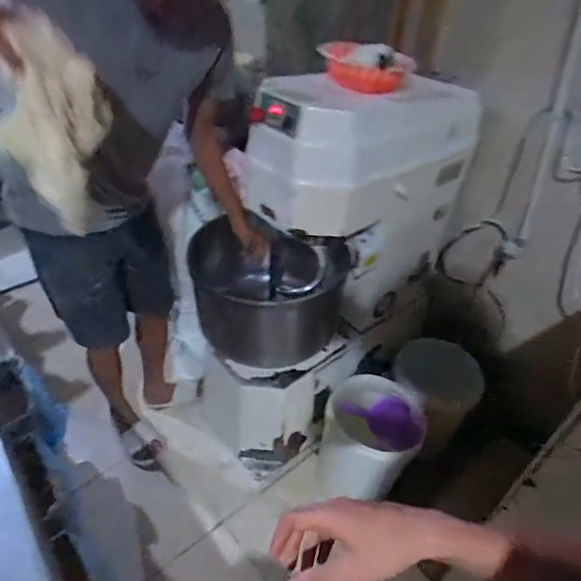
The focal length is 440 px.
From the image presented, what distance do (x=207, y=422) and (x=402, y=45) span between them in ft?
4.59

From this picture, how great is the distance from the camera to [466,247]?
57.67 inches

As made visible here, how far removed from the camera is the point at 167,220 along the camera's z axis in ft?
4.86

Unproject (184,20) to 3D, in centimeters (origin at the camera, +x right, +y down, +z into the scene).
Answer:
(-18.9, -48.3, 78.8)

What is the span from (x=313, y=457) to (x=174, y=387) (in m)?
0.57

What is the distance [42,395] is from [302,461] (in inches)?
34.72

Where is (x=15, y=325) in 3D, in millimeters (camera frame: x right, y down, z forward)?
(-1217, 155, 1950)

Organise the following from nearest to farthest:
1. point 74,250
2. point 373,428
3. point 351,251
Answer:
point 74,250 < point 351,251 < point 373,428

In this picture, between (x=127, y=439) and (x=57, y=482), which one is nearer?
(x=57, y=482)

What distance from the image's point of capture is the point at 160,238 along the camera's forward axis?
1.32 meters

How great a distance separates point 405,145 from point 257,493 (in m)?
1.23

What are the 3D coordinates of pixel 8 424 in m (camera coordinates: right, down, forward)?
(-0.696, 0.330, 1.086)

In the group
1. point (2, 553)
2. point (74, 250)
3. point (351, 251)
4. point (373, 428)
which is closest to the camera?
point (2, 553)

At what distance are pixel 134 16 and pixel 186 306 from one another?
94.4cm

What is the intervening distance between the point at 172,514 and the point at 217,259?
859mm

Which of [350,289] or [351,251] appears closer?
[351,251]

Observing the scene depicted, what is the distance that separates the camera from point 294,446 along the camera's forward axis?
1.53 m

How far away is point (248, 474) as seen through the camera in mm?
1557

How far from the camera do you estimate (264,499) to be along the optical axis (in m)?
1.51

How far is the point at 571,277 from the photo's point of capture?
1.28m

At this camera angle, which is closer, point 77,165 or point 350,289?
point 77,165

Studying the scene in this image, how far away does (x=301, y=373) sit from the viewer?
139.9 centimetres

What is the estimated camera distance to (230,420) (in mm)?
1612
